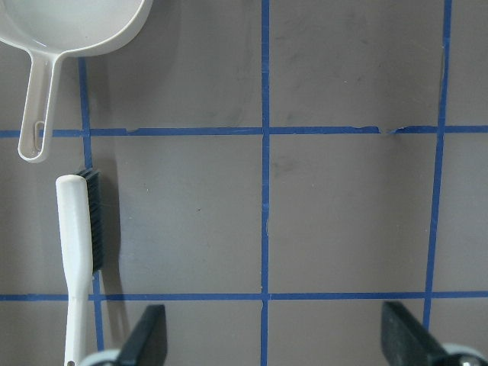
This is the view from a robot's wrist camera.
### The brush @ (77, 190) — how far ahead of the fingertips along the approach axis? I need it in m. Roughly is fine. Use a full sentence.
Counting only the direction the gripper points, the brush @ (77, 190) is ahead of the jaw tips by 0.28 m.

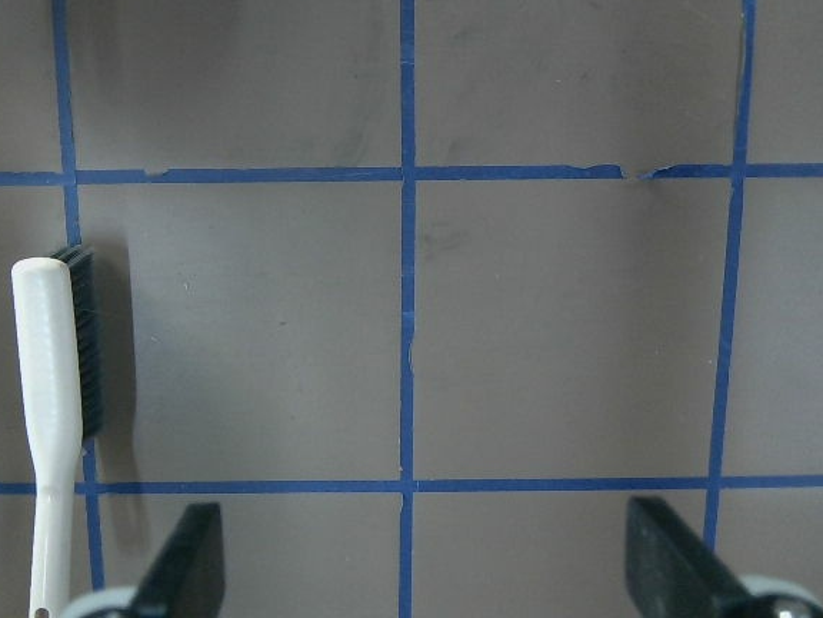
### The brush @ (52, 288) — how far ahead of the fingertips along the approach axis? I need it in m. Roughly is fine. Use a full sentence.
Counting only the direction the gripper points, the brush @ (52, 288) is ahead of the jaw tips by 0.27 m.

